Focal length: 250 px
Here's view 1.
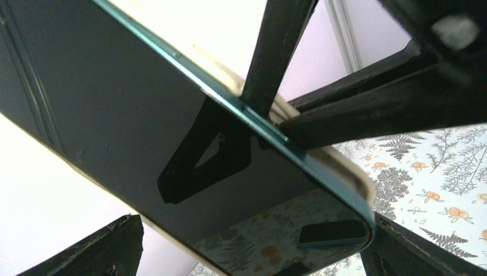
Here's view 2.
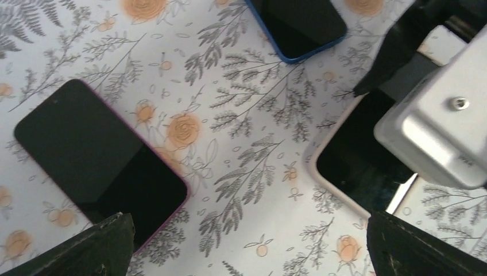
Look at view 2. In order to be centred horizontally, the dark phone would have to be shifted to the right.
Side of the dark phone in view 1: right.
